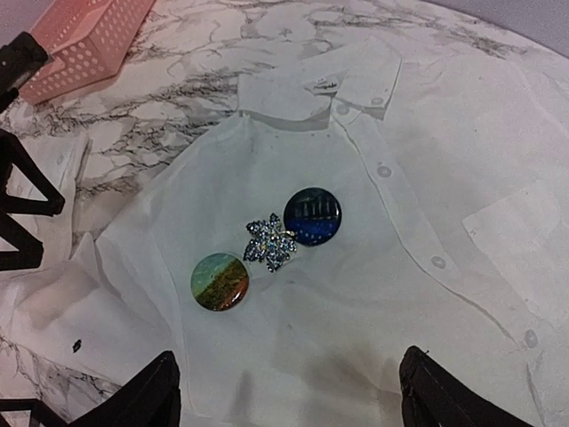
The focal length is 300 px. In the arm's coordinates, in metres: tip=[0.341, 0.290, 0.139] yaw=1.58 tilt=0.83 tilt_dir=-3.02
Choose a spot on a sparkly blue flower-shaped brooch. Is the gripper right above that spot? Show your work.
Sparkly blue flower-shaped brooch: pixel (270, 243)
Spot straight below the gripper: (308, 349)
Error right in the image ~ -0.025 m
Error up in the image ~ 0.077 m
Image right, in the arm's axes = (cos(yaw), sin(yaw)) = (cos(1.58), sin(1.58)) = (-0.009, 1.000)
Image up, in the arm's axes = (-sin(yaw), cos(yaw)) = (-1.000, -0.009)
Move = error right * image right + error up * image up = -0.025 * (-0.009, 1.000) + 0.077 * (-1.000, -0.009) = (-0.077, -0.026) m
New position = tip + move = (0.341, 0.290) + (-0.077, -0.026) = (0.264, 0.264) m
Distance to move = sqrt((-0.077)**2 + (-0.026)**2) = 0.081 m
Lined up (within 0.02 m)? 0.081 >= 0.02, so no
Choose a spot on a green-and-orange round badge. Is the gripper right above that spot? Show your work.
Green-and-orange round badge: pixel (220, 280)
Spot straight below the gripper: (308, 349)
Error right in the image ~ -0.064 m
Error up in the image ~ 0.050 m
Image right, in the arm's axes = (cos(yaw), sin(yaw)) = (cos(1.58), sin(1.58)) = (-0.009, 1.000)
Image up, in the arm's axes = (-sin(yaw), cos(yaw)) = (-1.000, -0.009)
Move = error right * image right + error up * image up = -0.064 * (-0.009, 1.000) + 0.050 * (-1.000, -0.009) = (-0.049, -0.064) m
New position = tip + move = (0.341, 0.290) + (-0.049, -0.064) = (0.292, 0.226) m
Distance to move = sqrt((-0.049)**2 + (-0.064)**2) = 0.081 m
Lined up (within 0.02 m)? 0.081 >= 0.02, so no
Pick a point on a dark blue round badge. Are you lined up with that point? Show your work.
Dark blue round badge: pixel (314, 216)
Spot straight below the gripper: (308, 349)
Error right in the image ~ 0.008 m
Error up in the image ~ 0.096 m
Image right, in the arm's axes = (cos(yaw), sin(yaw)) = (cos(1.58), sin(1.58)) = (-0.009, 1.000)
Image up, in the arm's axes = (-sin(yaw), cos(yaw)) = (-1.000, -0.009)
Move = error right * image right + error up * image up = 0.008 * (-0.009, 1.000) + 0.096 * (-1.000, -0.009) = (-0.096, 0.007) m
New position = tip + move = (0.341, 0.290) + (-0.096, 0.007) = (0.245, 0.297) m
Distance to move = sqrt((-0.096)**2 + 0.007**2) = 0.096 m
Lined up (within 0.02 m)? 0.096 >= 0.02, so no
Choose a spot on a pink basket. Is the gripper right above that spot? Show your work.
Pink basket: pixel (76, 39)
Spot straight below the gripper: (308, 349)
Error right in the image ~ -0.247 m
Error up in the image ~ 0.301 m
Image right, in the arm's axes = (cos(yaw), sin(yaw)) = (cos(1.58), sin(1.58)) = (-0.009, 1.000)
Image up, in the arm's axes = (-sin(yaw), cos(yaw)) = (-1.000, -0.009)
Move = error right * image right + error up * image up = -0.247 * (-0.009, 1.000) + 0.301 * (-1.000, -0.009) = (-0.299, -0.250) m
New position = tip + move = (0.341, 0.290) + (-0.299, -0.250) = (0.042, 0.040) m
Distance to move = sqrt((-0.299)**2 + (-0.250)**2) = 0.390 m
Lined up (within 0.02 m)? 0.390 >= 0.02, so no
